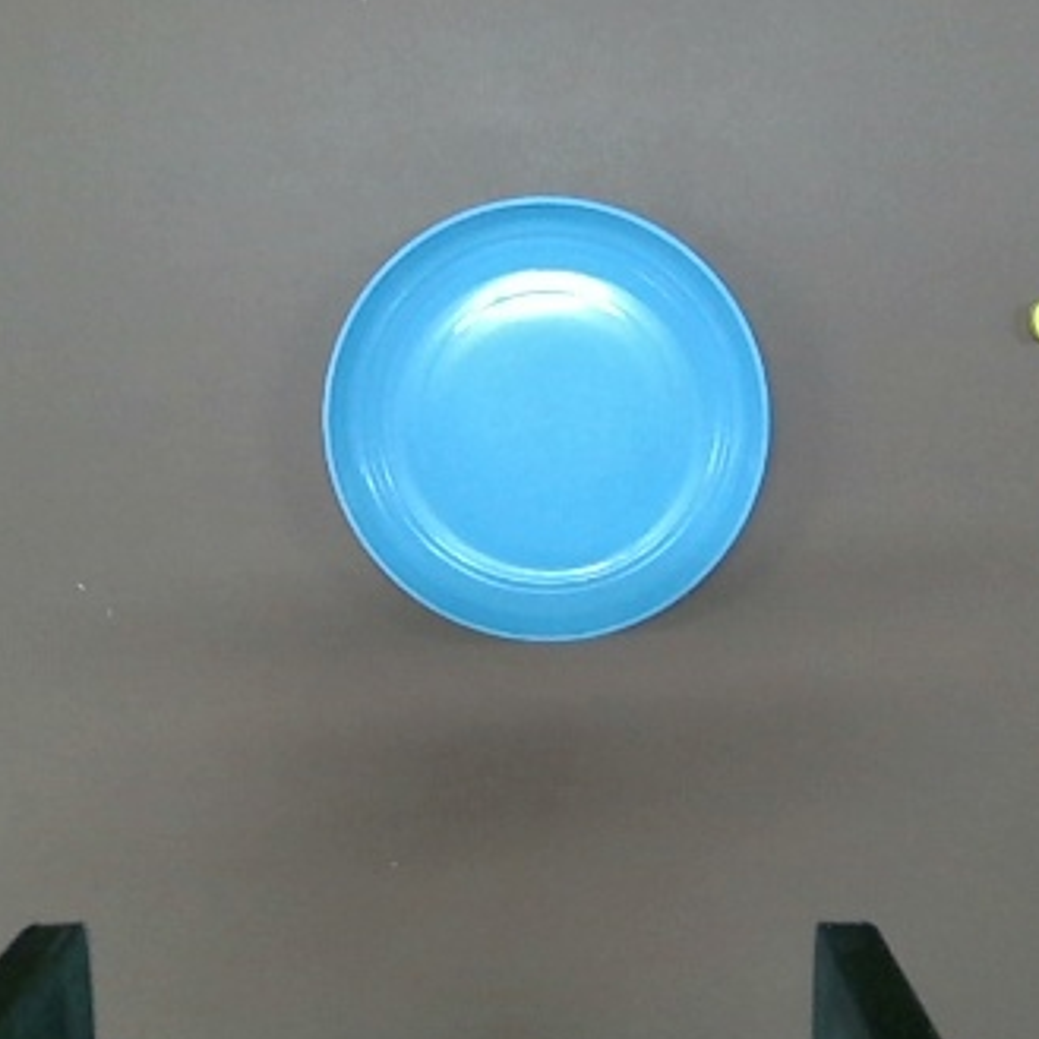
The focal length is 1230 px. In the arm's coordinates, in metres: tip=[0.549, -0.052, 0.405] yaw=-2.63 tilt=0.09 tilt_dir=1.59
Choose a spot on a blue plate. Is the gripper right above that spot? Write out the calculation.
Blue plate: at (547, 421)
Where the gripper would land: (549, 477)
Gap right in the picture ≈ 0.001 m
Gap up in the picture ≈ 0.026 m
Picture right, in the arm's axes = (cos(yaw), sin(yaw)) = (cos(-2.63), sin(-2.63)) = (-0.872, -0.490)
Picture up, in the arm's axes = (-sin(yaw), cos(yaw)) = (0.490, -0.872)
Move = gap right × picture right + gap up × picture up = 0.001 × (-0.872, -0.490) + 0.026 × (0.490, -0.872) = (0.012, -0.023) m
New position = tip + move = (0.549, -0.052) + (0.012, -0.023) = (0.561, -0.075) m
Length of the move = √(0.012² + (-0.023)²) = 0.026 m
Lined up (within 0.02 m)? 0.026 ≥ 0.02, so no
